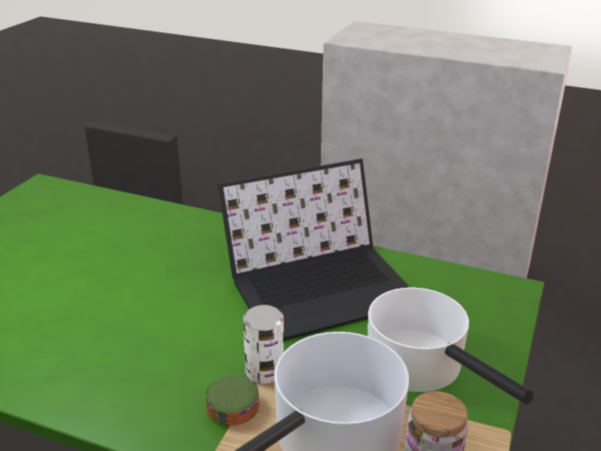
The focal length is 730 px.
The estimated depth of the pot seen at (432, 328) from the camera is 1.34m.
Along the camera's viewing axis, point (366, 250) is 1.58m out.
From the pot seen at (432, 328) to point (414, 29) it is 1.77m.
distance from the laptop seen at (306, 246) to the jar seen at (436, 423) is roughly 0.64m
The camera is separated from the laptop seen at (306, 246) by 1.53m.
In camera coordinates, point (9, 370) has a depth of 1.26m.
Between the jar seen at (436, 423) and point (493, 57), the one lying at greater depth is point (493, 57).
Point (414, 29) is at a depth of 2.81m.
